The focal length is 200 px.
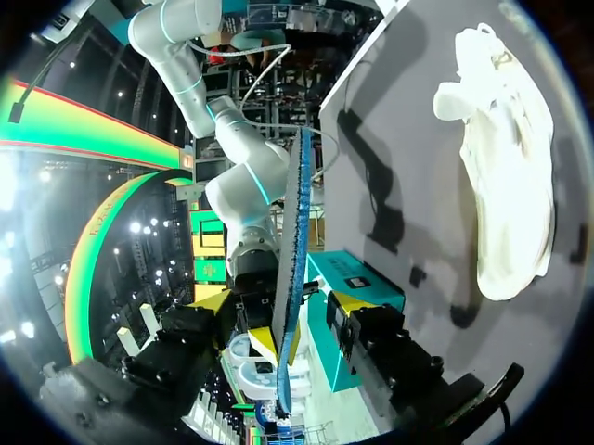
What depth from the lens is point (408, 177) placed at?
326 mm

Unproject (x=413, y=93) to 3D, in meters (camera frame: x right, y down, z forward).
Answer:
(0.230, -0.242, 0.254)

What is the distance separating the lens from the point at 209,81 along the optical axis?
1.864 metres

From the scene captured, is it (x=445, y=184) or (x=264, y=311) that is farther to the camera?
(x=445, y=184)

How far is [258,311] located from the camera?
18.8 cm

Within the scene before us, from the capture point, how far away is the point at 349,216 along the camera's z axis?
64.0 cm

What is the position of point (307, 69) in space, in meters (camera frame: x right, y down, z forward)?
(0.247, -2.238, 2.247)

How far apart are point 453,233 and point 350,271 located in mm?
315

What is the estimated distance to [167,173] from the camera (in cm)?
461.6

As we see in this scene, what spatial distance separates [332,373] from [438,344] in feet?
1.110

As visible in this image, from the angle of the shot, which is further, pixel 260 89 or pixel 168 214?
pixel 168 214

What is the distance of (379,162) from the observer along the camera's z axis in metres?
0.430

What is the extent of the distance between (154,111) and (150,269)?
4.627m

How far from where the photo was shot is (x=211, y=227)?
8.189 ft

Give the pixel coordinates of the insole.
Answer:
(292, 279)

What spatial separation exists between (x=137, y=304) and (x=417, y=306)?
20.020 ft

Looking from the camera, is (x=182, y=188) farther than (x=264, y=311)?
Yes

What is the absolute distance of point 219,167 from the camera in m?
2.149
